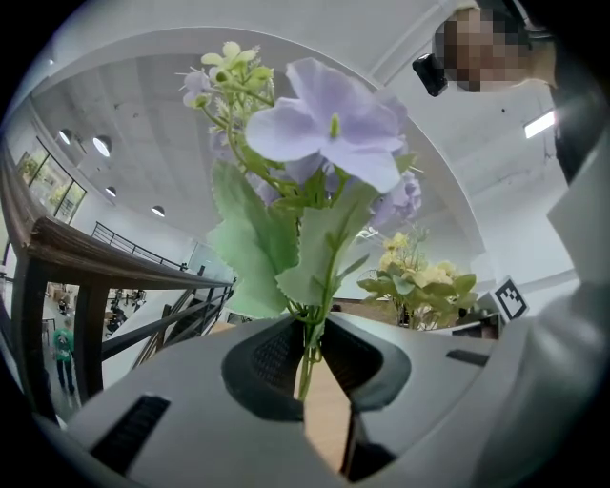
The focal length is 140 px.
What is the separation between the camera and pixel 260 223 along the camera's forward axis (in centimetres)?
8.7

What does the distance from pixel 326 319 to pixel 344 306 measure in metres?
5.21

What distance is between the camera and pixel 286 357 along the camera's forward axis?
83 millimetres

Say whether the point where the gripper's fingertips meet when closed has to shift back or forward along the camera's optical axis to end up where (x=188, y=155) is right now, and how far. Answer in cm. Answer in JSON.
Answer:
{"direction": "forward", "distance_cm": 225.0}

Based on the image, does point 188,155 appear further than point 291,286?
Yes

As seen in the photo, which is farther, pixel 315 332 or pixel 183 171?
pixel 183 171

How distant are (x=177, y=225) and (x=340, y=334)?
671.7cm

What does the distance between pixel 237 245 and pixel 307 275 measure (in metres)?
0.04

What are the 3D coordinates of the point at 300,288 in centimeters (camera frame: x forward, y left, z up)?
(8.3, 0.3, -2.7)

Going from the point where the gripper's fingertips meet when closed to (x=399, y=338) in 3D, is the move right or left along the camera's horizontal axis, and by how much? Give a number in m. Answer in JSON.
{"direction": "right", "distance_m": 0.042}

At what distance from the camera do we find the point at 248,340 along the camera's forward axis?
65 millimetres

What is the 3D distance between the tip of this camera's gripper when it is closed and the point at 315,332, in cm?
1.9

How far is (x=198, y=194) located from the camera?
3533 mm

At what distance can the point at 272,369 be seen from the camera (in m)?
0.07

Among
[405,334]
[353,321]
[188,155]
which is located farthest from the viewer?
[188,155]

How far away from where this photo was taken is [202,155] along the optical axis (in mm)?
2392

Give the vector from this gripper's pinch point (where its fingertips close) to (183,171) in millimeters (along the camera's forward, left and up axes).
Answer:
(2646, 3105, 1896)

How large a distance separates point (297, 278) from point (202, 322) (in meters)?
1.64

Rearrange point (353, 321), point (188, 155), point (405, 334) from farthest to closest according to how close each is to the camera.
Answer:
point (188, 155) → point (353, 321) → point (405, 334)

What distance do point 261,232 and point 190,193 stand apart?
5.03m

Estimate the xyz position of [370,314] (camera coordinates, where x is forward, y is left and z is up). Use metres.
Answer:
(3.621, -1.818, -1.992)

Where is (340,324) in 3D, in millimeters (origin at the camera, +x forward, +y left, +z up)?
(84, -23, -52)

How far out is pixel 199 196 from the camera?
359.5 centimetres

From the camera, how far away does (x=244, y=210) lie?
83mm

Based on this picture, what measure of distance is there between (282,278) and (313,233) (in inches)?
1.24

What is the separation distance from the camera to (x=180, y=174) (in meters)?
2.87

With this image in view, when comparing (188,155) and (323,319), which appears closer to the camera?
(323,319)
